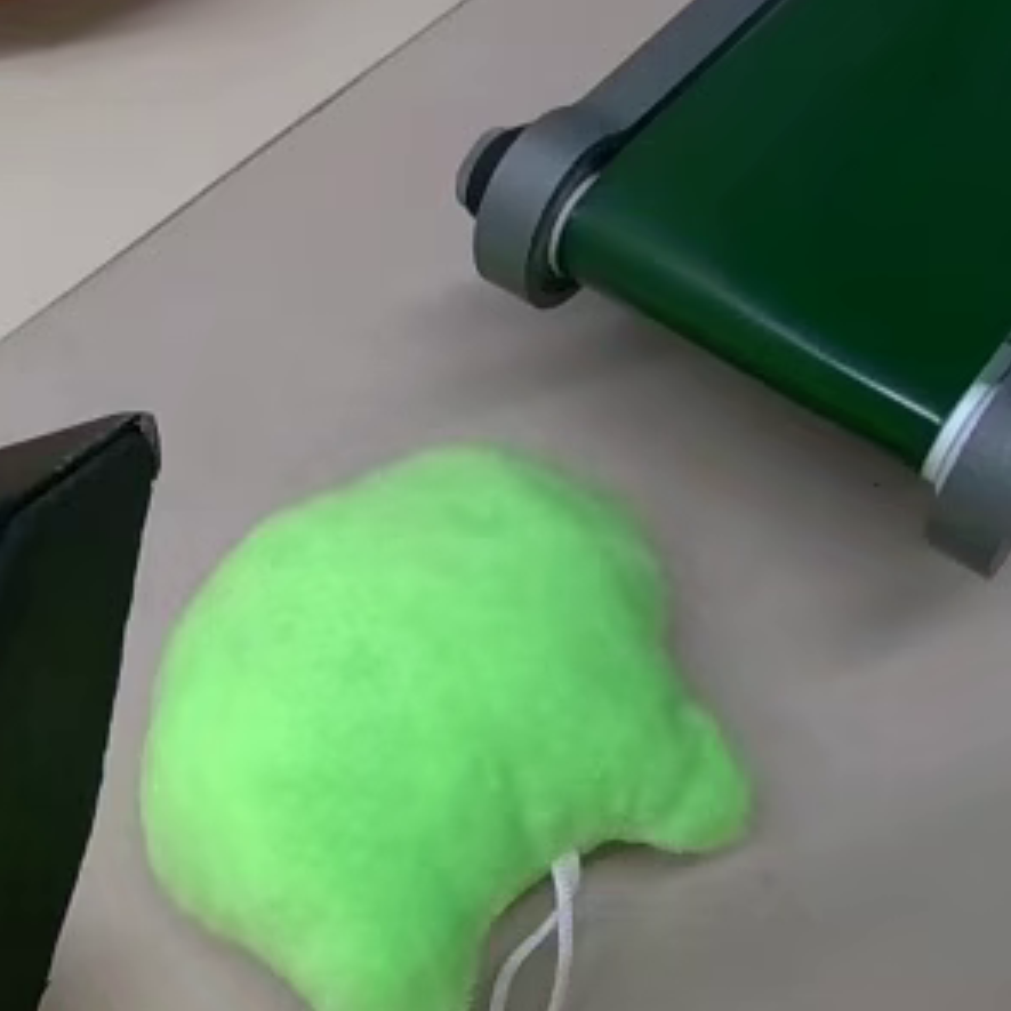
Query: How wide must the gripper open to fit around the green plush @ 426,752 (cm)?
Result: About 9.6 centimeters.
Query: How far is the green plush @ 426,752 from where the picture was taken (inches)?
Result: It's about 8.2 inches away.
